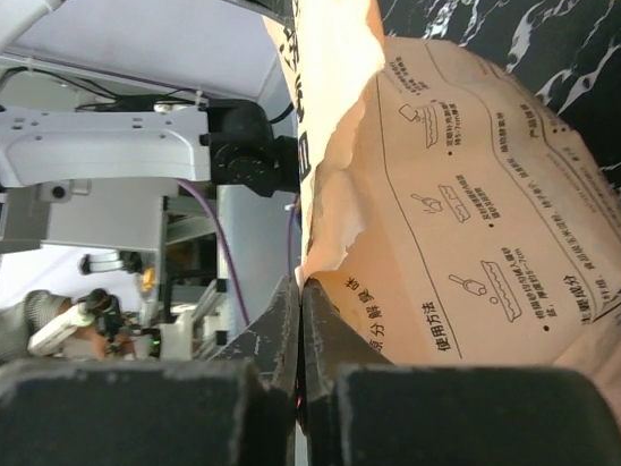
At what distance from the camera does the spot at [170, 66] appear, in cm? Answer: 75.6 centimetres
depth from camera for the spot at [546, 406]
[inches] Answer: 1.3 inches
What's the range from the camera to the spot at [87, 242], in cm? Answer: 218.0 centimetres
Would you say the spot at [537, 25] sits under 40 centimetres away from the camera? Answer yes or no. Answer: Yes
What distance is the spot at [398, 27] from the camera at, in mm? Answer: 426 millimetres
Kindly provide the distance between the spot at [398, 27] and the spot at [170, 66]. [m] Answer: 0.472 metres
